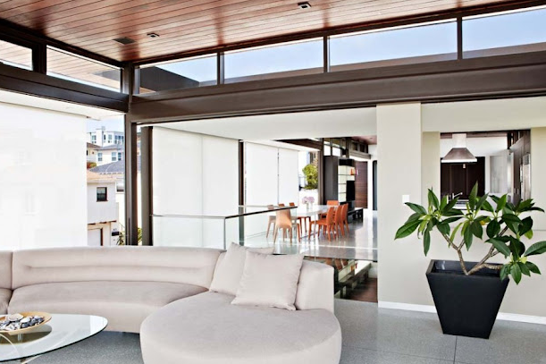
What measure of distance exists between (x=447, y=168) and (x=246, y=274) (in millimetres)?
12535

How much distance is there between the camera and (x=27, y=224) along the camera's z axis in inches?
209

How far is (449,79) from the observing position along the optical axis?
4440mm

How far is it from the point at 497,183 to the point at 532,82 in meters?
9.85

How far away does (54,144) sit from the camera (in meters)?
5.64

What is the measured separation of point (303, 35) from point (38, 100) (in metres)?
3.13

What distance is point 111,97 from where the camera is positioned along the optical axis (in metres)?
5.89

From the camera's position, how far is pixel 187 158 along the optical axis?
7.48 metres

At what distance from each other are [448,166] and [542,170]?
7581 millimetres

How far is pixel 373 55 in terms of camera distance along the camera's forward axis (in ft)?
15.8

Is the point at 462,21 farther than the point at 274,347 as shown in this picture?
Yes

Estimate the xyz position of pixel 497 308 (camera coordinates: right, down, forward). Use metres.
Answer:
(1.88, 1.06, 3.72)

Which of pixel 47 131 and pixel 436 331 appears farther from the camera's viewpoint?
pixel 47 131

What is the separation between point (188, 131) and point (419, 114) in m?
4.07

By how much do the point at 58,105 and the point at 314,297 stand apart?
401cm

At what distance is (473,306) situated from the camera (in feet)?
12.3

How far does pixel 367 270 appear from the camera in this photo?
653 cm

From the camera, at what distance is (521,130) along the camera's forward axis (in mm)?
7750

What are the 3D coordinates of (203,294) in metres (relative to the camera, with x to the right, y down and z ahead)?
(-0.58, 0.93, 3.69)

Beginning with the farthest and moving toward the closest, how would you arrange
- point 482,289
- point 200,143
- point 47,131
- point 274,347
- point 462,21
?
point 200,143 > point 47,131 > point 462,21 > point 482,289 > point 274,347

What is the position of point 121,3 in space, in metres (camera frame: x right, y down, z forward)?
(-1.35, -1.59, 3.98)

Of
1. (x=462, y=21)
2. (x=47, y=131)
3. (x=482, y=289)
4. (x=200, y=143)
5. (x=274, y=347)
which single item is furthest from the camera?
(x=200, y=143)

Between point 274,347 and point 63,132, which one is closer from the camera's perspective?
point 274,347
